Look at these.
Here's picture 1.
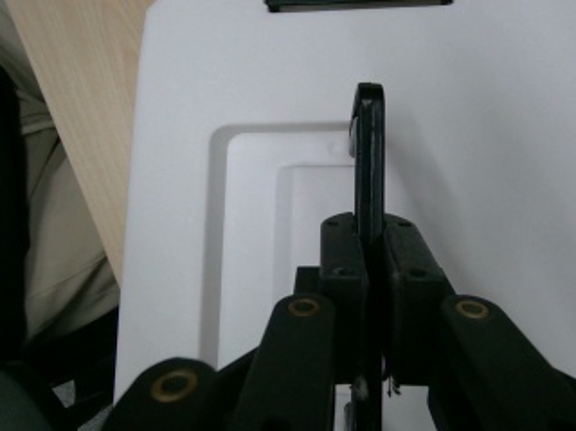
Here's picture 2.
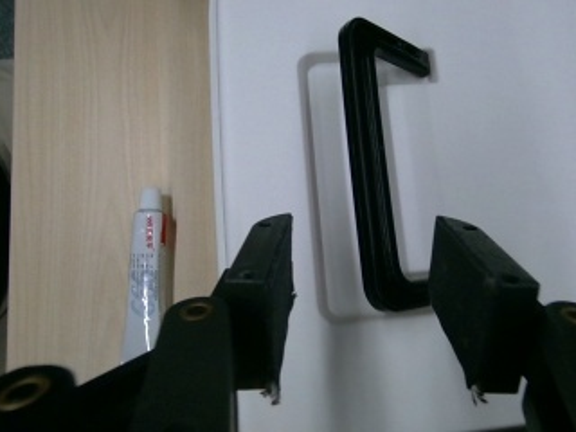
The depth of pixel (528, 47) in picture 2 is 6.5 inches.
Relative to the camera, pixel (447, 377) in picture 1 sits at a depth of 2.6 inches.
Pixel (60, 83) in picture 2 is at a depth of 12.3 inches.
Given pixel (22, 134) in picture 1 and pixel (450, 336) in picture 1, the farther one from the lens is pixel (22, 134) in picture 1.
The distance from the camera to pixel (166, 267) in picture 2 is 11.2 inches.
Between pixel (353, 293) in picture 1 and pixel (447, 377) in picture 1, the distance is 0.9 inches.
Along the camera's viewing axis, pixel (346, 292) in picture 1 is 3.0 inches out.
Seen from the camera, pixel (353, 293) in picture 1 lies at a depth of 3.0 inches.
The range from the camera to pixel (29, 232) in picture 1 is 14.8 inches.
